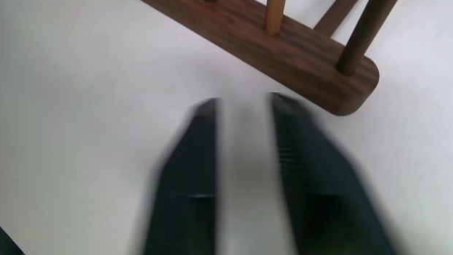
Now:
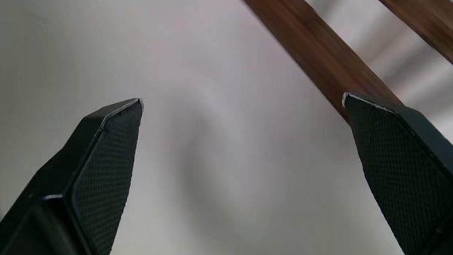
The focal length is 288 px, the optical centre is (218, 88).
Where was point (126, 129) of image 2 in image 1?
on the gripper
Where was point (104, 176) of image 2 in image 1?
on the gripper
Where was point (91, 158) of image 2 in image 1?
on the gripper
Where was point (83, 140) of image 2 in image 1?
on the gripper
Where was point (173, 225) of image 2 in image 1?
out of view
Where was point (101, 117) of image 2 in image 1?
on the gripper
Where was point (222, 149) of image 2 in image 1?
[139, 179]
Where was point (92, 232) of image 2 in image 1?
on the gripper
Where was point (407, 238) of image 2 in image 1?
on the gripper
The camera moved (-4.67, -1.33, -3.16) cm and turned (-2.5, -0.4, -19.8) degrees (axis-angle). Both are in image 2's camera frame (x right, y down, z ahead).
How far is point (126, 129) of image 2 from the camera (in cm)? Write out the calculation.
In image 1: it moves with the camera, so can't triangulate
Estimated depth ~ 8.5 cm
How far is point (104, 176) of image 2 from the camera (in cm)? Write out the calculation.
In image 1: it moves with the camera, so can't triangulate
Estimated depth ~ 6.8 cm
